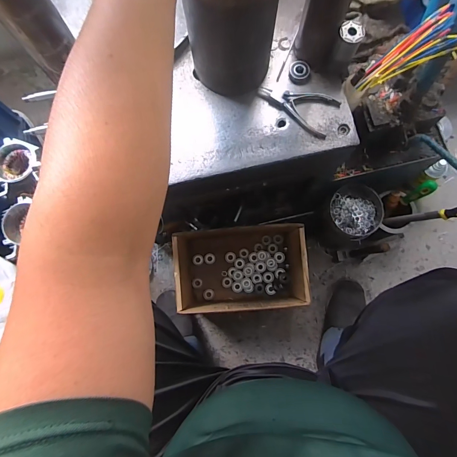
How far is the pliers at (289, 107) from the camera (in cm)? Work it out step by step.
Edges: (257, 92), (340, 105)
Real size across the line of sight ≈ 14.2 cm
Apparent size = sqrt((340 - 257)^2 + (105 - 92)^2) = 84 px
Focal length ≈ 310 px
Depth = focal length * real size / apparent size = 310 * 14.2 / 84 = 52.4 cm
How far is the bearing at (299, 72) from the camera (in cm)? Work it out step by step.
Edges: (299, 60), (299, 84)
Real size across the line of sight ≈ 4.2 cm
Apparent size = 84 - 60 = 24 px
Depth = focal length * real size / apparent size = 310 * 4.2 / 24 = 54.2 cm
